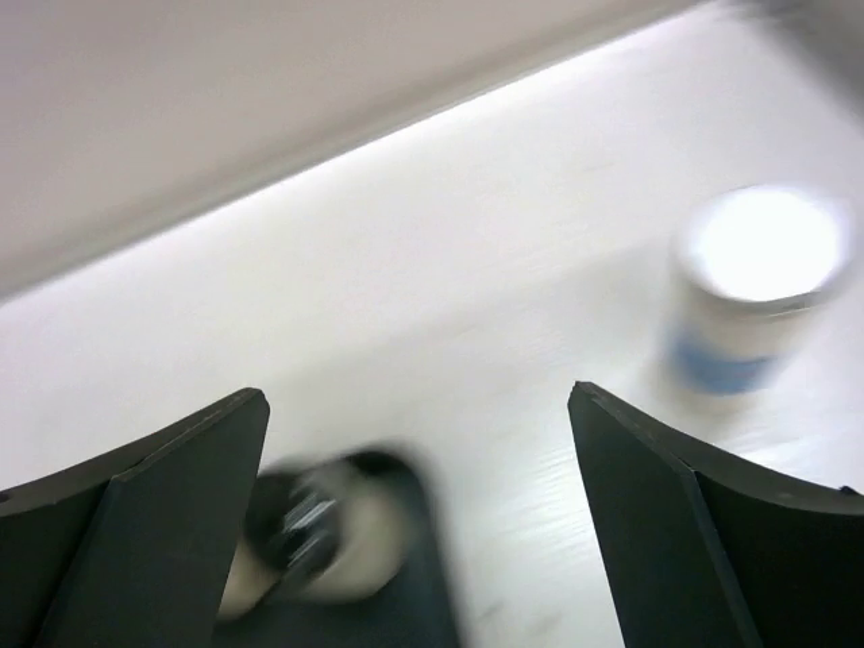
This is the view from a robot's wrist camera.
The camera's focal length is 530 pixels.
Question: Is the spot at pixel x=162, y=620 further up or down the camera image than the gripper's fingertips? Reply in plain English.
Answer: In the camera image, the spot at pixel x=162, y=620 appears further down.

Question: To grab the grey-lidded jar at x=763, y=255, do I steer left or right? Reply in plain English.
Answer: The grey-lidded jar at x=763, y=255? right.

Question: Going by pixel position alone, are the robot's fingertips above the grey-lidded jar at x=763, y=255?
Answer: No.

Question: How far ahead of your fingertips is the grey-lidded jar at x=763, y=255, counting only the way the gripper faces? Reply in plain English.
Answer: 78 millimetres in the pointing direction.

